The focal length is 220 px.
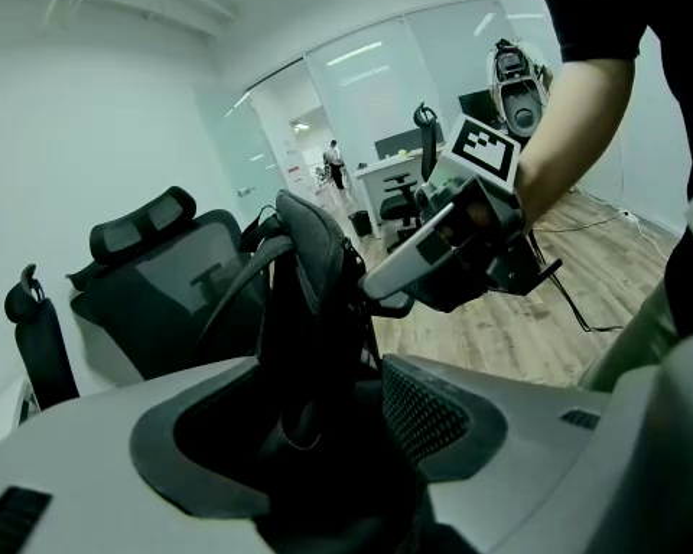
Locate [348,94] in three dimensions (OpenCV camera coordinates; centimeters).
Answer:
(7.7, -222.1, 214.6)

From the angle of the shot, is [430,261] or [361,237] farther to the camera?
[361,237]

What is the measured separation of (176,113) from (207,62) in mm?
1203

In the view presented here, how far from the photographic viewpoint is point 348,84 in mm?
2074

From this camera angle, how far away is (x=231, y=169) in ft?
6.850

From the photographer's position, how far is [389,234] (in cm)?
245.1

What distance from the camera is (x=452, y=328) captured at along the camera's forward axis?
1117 mm

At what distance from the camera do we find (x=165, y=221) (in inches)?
21.64

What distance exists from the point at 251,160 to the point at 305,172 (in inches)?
54.56

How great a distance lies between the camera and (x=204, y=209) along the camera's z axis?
5.727 feet

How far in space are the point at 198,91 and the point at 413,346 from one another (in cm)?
321.9

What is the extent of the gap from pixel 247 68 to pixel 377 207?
8.603 feet

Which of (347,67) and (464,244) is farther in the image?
(347,67)

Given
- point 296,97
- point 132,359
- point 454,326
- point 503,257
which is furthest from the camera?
point 296,97

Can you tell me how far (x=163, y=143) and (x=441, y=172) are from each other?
2.302 meters

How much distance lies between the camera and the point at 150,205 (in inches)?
21.45

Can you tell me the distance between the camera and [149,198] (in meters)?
1.235

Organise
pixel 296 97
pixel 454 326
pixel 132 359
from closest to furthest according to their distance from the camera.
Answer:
pixel 132 359 → pixel 454 326 → pixel 296 97

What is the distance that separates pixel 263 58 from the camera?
1899mm

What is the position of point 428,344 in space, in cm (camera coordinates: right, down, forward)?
(42.1, 34.9, 109.8)

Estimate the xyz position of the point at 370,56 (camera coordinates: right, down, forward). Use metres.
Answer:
(0.358, -2.575, 1.846)

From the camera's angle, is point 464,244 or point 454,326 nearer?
point 464,244

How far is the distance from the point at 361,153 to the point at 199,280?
258.2 cm
